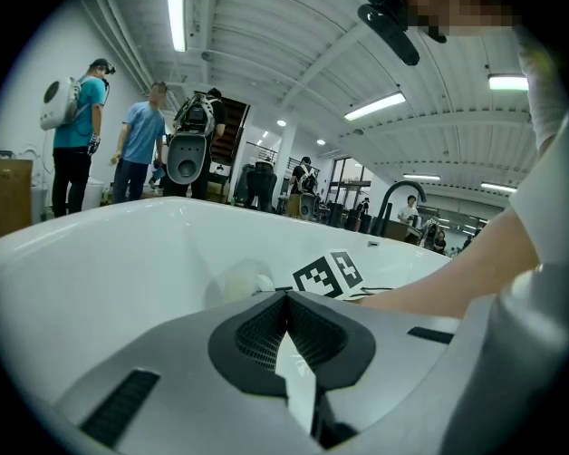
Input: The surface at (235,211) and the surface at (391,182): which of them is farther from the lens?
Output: the surface at (391,182)
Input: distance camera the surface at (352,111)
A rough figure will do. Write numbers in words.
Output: one hundred eighty-two centimetres
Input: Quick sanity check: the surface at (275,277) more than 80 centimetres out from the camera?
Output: no
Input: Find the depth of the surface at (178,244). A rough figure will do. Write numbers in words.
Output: twenty-five centimetres
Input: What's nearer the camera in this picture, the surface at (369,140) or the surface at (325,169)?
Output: the surface at (369,140)
